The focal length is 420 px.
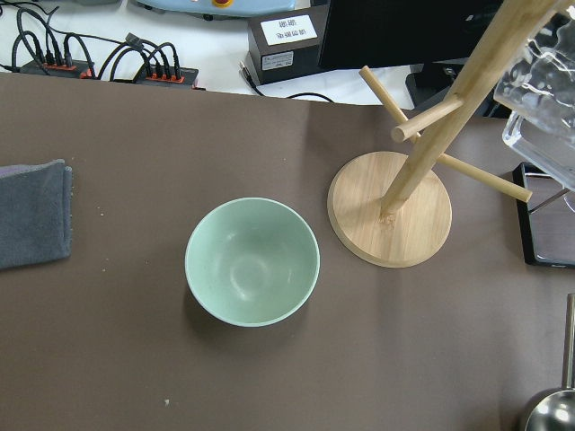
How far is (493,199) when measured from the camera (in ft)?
1.708

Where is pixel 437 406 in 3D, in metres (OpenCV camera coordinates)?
(0.153, 0.196, 0.424)

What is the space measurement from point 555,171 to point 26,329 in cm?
49.8

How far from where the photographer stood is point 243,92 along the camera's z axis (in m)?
0.686

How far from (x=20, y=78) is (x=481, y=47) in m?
0.564

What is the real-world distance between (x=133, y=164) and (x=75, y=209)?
0.084 meters

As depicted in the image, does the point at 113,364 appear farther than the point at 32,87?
No

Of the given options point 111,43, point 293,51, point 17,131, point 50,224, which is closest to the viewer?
point 50,224

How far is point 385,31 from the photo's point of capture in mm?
507

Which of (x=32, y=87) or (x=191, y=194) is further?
(x=32, y=87)

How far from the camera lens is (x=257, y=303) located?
437 millimetres

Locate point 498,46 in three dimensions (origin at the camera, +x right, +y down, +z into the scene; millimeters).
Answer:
(128, -103, 253)

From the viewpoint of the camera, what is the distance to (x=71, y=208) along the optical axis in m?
0.484

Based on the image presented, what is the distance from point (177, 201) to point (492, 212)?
15.19 inches

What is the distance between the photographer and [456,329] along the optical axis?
1.493ft

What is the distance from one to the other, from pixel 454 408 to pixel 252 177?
0.337 metres

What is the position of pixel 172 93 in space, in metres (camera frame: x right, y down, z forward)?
(-0.155, -0.161, 0.555)

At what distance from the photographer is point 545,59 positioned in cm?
24.3

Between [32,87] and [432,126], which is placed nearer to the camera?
[432,126]

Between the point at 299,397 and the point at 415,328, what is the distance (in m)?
0.145

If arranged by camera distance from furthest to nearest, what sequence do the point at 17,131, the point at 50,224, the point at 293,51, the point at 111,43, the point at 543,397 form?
the point at 111,43 → the point at 293,51 → the point at 17,131 → the point at 50,224 → the point at 543,397

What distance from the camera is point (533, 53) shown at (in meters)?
0.246

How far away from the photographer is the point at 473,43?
0.552 metres
